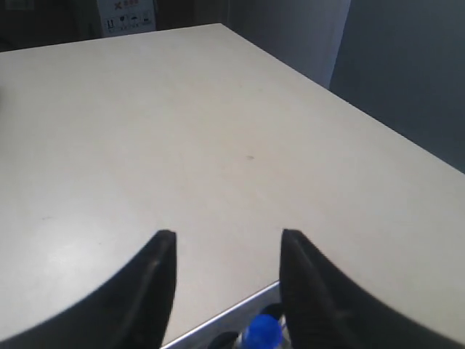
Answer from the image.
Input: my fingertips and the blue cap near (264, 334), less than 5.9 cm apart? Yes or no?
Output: yes
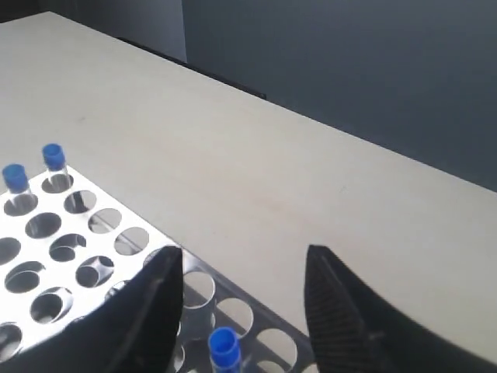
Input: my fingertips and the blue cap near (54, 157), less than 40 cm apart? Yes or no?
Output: yes
